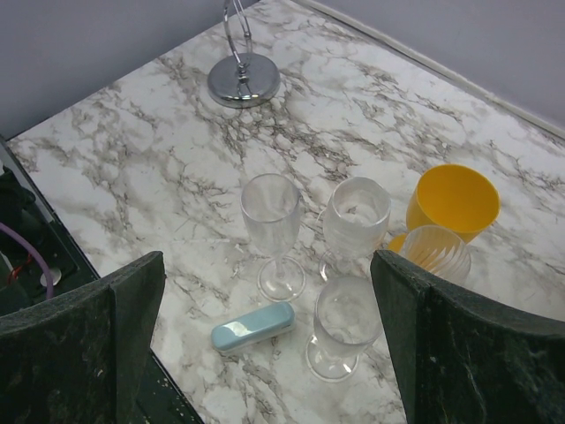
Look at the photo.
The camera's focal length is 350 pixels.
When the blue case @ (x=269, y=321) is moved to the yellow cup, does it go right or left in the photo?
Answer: right
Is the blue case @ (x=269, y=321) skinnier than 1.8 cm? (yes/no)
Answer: no
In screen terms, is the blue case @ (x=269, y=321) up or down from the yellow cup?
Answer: down
